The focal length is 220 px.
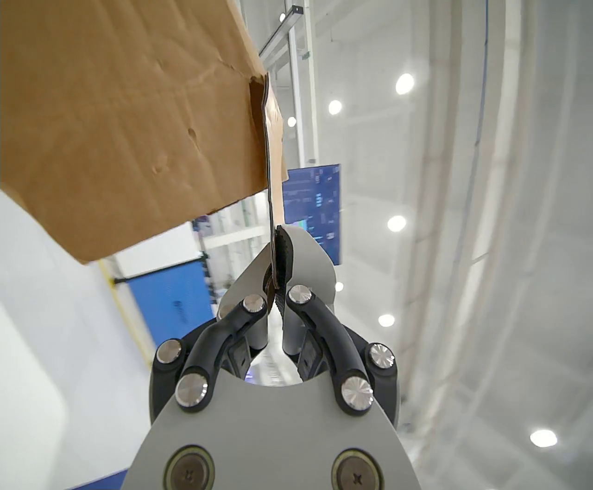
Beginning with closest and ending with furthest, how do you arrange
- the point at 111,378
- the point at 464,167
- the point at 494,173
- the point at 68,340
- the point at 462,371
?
1. the point at 68,340
2. the point at 111,378
3. the point at 494,173
4. the point at 464,167
5. the point at 462,371

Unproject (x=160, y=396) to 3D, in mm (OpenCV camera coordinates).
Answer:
(-33, 44, 63)

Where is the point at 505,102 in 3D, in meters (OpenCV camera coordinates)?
(2.501, -1.501, 2.127)

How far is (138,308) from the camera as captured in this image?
2.876 meters

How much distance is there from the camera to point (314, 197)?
317.5 cm

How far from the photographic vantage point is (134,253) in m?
2.706

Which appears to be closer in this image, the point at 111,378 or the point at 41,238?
the point at 41,238

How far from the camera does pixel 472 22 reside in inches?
89.70

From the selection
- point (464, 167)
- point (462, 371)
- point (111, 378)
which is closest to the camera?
point (111, 378)

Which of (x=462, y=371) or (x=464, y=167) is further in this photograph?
(x=462, y=371)

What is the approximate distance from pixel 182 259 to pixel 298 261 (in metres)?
3.081

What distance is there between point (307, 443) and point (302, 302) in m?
0.040

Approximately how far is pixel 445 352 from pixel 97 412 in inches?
191.94

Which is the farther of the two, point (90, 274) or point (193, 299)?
point (193, 299)

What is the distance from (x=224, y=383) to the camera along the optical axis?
63mm

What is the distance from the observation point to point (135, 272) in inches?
108.85

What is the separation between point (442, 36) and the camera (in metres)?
2.620

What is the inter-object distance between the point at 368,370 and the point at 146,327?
362.9cm

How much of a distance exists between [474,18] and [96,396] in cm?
540.0

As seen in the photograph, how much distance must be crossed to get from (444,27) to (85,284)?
5.110 meters

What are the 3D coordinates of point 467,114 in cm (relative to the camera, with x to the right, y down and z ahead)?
(254.4, -167.7, 271.2)

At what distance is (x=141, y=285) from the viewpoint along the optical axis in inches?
110.88

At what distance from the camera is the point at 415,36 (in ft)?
9.551
